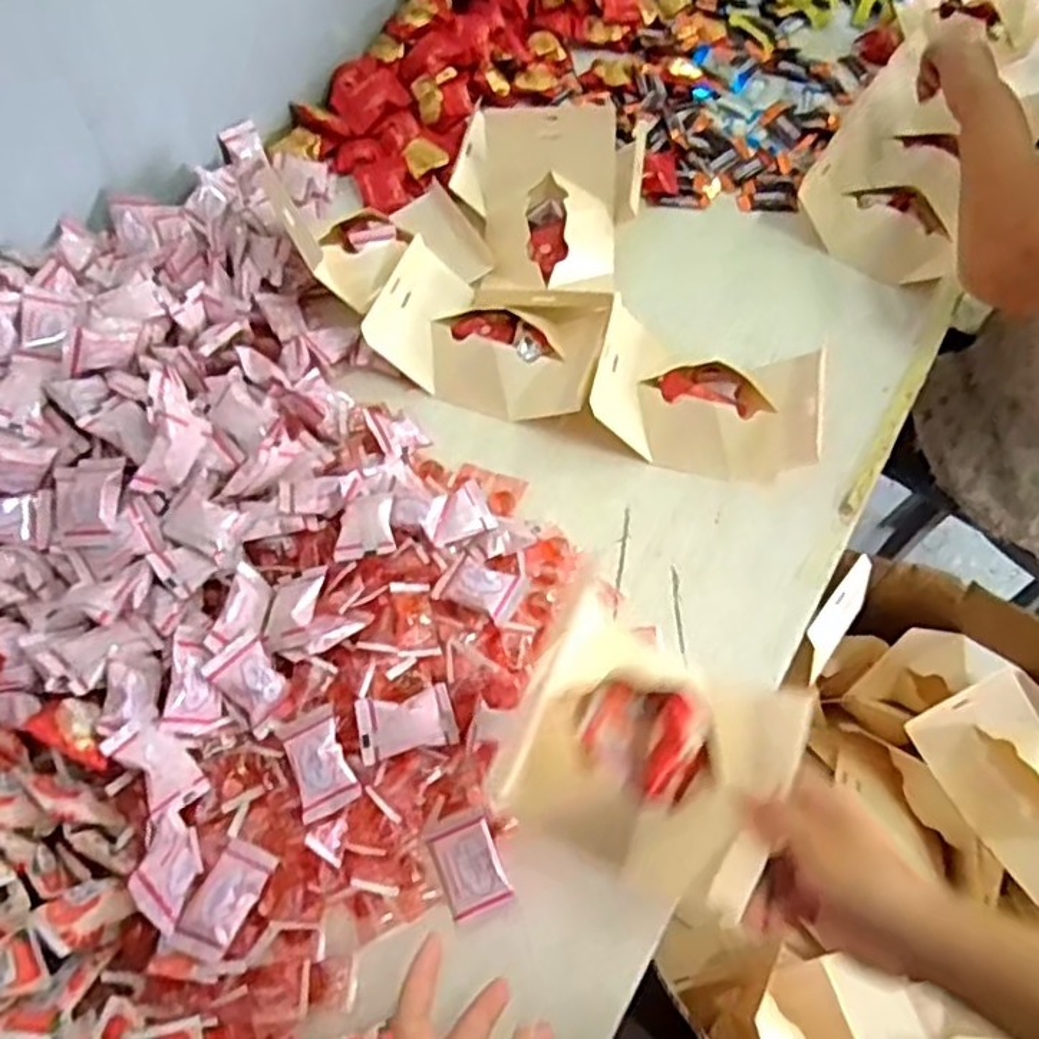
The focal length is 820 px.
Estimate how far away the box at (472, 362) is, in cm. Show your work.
Opposite edges: (373, 303), (594, 371)
Actual size ≈ 20.9 cm
Size in pixels = √((594 − 373)² + (371 − 303)²) = 231 px
Depth = focal length × actual size / size in pixels = 820 × 20.9 / 231 = 74.2 cm
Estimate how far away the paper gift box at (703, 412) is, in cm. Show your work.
Opposite edges: (596, 368), (822, 430)
Actual size ≈ 20.3 cm
Size in pixels = √((822 − 596)² + (430 − 368)²) = 234 px
Depth = focal length × actual size / size in pixels = 820 × 20.3 / 234 = 71.1 cm
